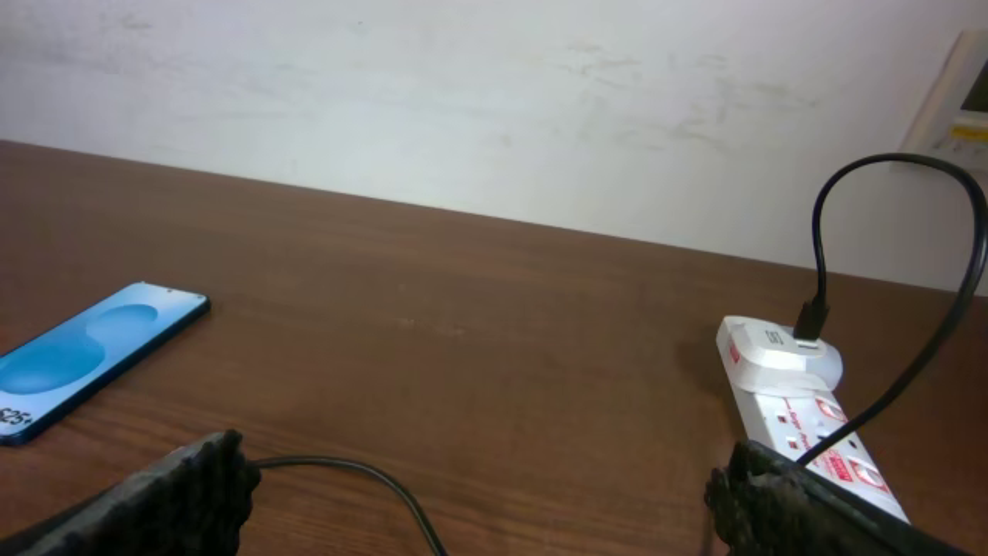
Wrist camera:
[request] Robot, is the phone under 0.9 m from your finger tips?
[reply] Yes
